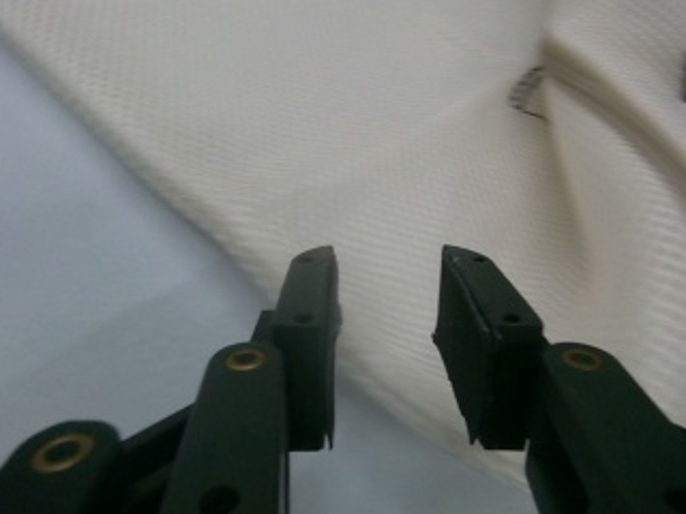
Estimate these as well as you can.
From the viewpoint of this shot, is the point at (530, 170) under 8.9 cm away? (Y/N) -> N
The point at (309, 429) and the point at (376, 236): which one is nearer to the camera? -> That's the point at (309, 429).
How much is the distance from the point at (530, 170) to the point at (369, 275)? -> The distance is about 10.8 cm.
what is distance of the point at (91, 307) to the camera -> The point at (91, 307) sits about 13.5 cm away.
Guess how far the point at (116, 354) is from the lens. -> Its depth is about 13.1 cm.
How far is the point at (369, 275) beyond the point at (483, 427) as seen from the camera? -> That's about 8.9 cm.
The point at (376, 236) is how far from the point at (309, 429)? -> About 10.5 cm apart.
